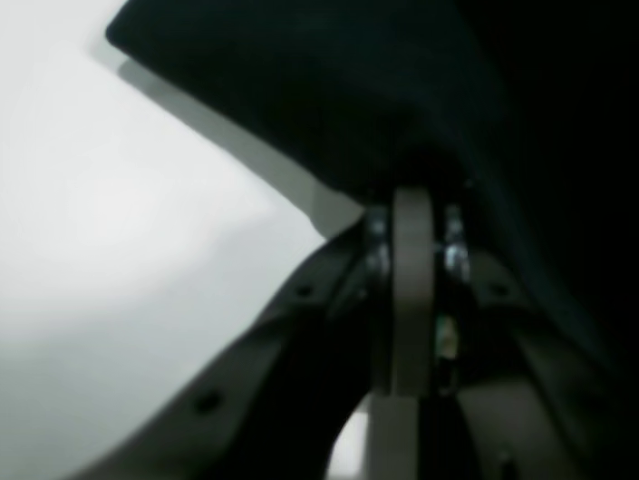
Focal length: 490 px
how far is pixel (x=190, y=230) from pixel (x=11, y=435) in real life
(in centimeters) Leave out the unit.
6.1
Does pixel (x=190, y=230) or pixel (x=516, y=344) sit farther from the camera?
pixel (x=190, y=230)
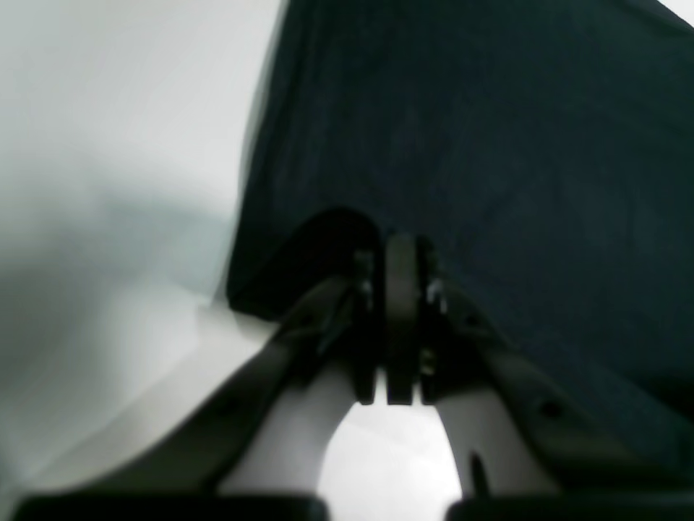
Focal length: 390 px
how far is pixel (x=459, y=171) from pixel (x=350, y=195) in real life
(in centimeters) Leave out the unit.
6.8
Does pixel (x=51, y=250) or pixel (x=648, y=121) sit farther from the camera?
pixel (x=648, y=121)
